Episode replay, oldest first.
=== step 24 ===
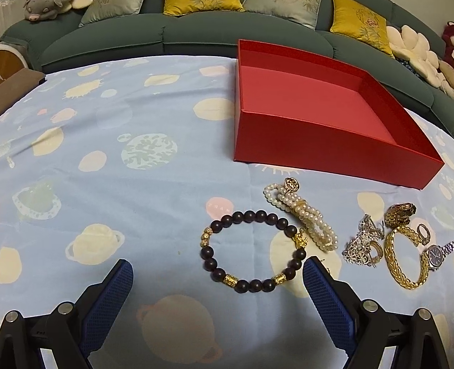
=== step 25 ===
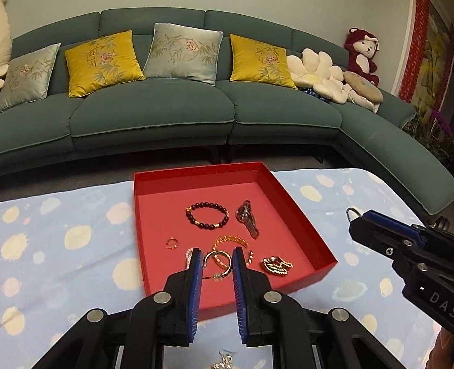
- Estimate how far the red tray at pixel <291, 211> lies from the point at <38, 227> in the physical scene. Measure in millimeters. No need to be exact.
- ~433 millimeters
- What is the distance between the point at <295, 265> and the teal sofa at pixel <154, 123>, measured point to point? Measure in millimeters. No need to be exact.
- ~733 millimeters
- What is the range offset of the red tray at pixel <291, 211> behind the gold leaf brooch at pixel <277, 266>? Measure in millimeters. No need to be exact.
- ~67 millimeters
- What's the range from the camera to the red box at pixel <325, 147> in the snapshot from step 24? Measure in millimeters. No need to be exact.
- ~164 millimeters
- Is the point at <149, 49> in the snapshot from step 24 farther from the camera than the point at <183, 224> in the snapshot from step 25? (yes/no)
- yes
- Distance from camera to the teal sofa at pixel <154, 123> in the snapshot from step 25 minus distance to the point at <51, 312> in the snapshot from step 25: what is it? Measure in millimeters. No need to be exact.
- ~633 millimeters
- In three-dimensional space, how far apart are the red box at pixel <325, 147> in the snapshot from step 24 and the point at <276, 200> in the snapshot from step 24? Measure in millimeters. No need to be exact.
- ~60 millimeters
